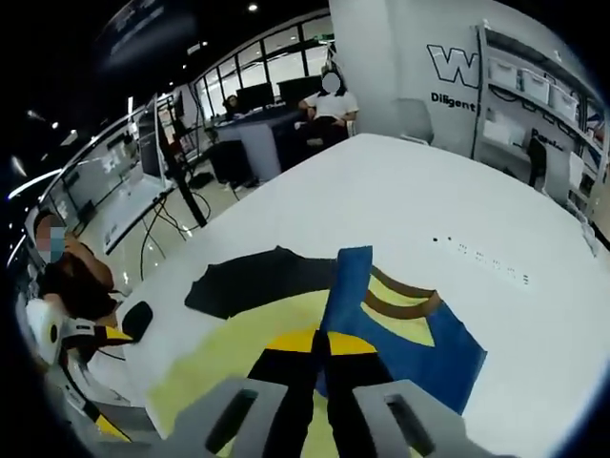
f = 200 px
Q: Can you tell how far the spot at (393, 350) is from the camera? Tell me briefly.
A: Maybe 8.2 in.
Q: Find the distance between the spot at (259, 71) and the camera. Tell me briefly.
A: Around 115.7 in.
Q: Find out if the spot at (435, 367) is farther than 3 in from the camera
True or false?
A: true
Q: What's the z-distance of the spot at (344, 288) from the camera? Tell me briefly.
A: Looks like 5.1 in.
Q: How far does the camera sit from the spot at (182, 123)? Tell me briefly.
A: Looks like 74.7 in.
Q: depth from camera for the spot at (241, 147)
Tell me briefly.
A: Depth: 80.0 in.
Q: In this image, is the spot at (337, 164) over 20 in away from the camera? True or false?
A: true
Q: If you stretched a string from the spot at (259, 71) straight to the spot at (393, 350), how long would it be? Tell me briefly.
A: Estimated: 184.8 in.
